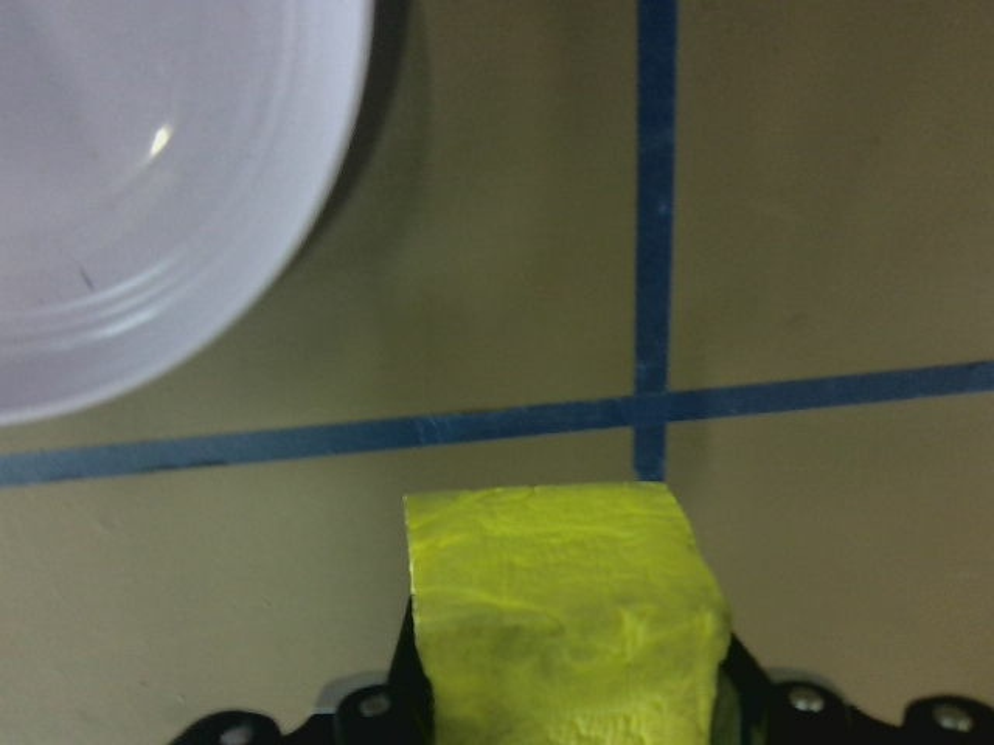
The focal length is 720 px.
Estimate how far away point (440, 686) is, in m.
0.125
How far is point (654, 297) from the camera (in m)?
0.195
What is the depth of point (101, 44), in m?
0.160
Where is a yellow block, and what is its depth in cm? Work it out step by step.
Location: (570, 612)
Edge pixels: (415, 614), (727, 614)
Span in pixels = 727 - 415 = 312 px
True span ~ 5.5 cm
Distance = focal length * true span / span in pixels = 720 * 5.5 / 312 = 12.7 cm
